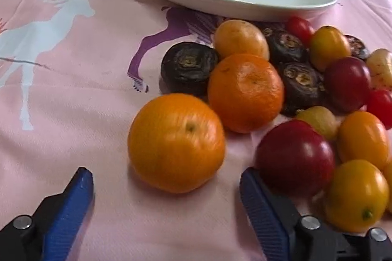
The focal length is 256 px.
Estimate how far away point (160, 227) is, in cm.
11.3
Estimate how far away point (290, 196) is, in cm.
10.3
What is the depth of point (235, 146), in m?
0.142
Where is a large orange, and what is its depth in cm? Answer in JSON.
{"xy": [175, 144], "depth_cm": 10.3}
